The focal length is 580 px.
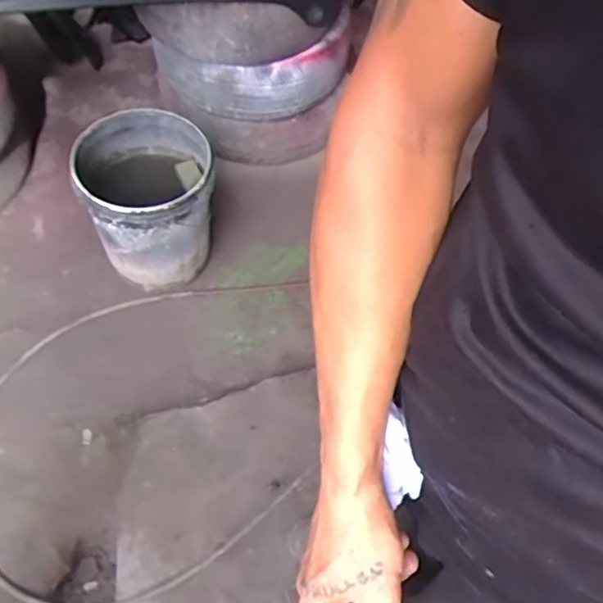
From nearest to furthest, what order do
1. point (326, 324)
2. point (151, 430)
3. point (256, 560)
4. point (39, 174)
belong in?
point (326, 324)
point (256, 560)
point (151, 430)
point (39, 174)

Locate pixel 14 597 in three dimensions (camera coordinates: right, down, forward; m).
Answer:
(-0.568, 0.586, 1.146)

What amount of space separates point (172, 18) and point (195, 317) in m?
0.692

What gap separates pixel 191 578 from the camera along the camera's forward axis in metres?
1.124

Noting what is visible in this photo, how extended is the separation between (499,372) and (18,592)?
4.036 feet

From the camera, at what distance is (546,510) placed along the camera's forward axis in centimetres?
26.4

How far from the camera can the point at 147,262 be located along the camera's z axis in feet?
4.400

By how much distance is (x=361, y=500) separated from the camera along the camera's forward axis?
382mm

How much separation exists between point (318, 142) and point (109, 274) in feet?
2.303

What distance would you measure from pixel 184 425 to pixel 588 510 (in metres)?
1.121

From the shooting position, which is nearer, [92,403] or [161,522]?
[161,522]

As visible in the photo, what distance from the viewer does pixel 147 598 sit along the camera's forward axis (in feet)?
3.663

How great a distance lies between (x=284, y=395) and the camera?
1.330 meters

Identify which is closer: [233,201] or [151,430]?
[151,430]

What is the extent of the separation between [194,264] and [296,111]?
19.76 inches

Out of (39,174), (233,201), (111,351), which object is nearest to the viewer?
(111,351)

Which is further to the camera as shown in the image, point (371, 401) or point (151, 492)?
point (151, 492)

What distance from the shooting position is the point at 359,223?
330 millimetres

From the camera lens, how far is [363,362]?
14.39 inches

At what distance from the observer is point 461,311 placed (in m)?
0.291

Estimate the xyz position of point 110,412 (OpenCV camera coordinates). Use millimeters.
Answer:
(-443, 257, 1341)

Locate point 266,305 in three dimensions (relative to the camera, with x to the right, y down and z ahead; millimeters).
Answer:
(-89, 9, 1485)

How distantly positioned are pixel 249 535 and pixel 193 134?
866 millimetres
